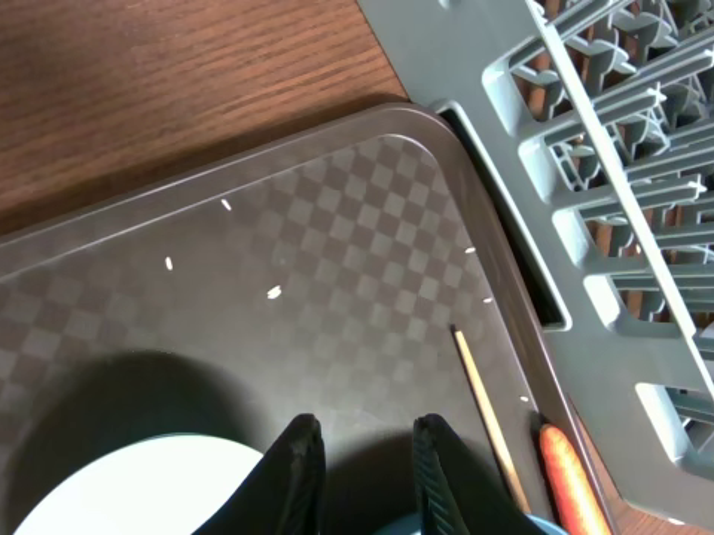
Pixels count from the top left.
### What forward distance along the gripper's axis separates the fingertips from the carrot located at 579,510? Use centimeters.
The remaining forward travel before the fingers are even with the carrot located at 579,510 is 13.0cm.

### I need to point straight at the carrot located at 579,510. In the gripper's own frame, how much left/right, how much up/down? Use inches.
The in-plane displacement from the gripper axis to the carrot located at 579,510 amounts to 5.1in to the right and 7.6in down.

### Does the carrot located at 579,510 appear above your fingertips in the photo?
No.

